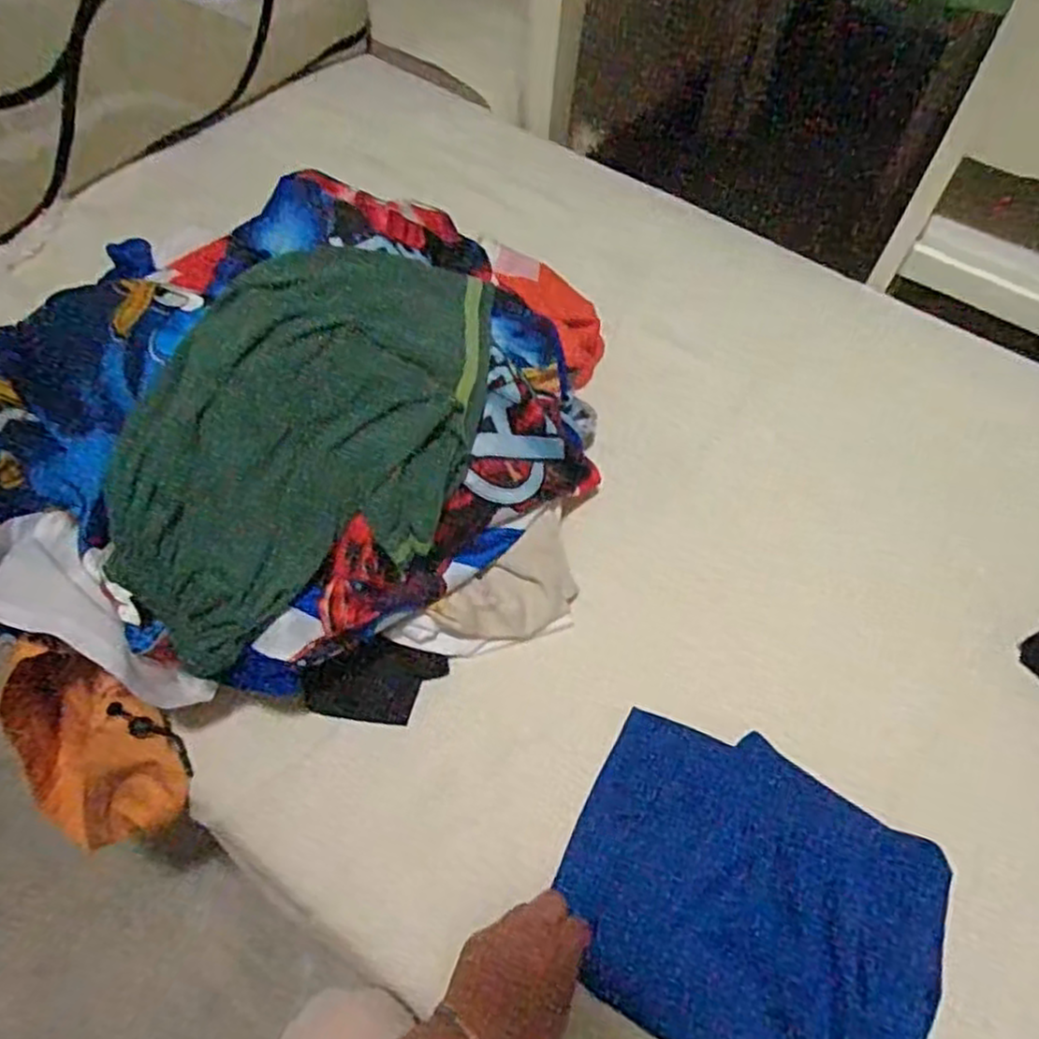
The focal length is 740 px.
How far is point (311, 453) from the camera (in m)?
0.483
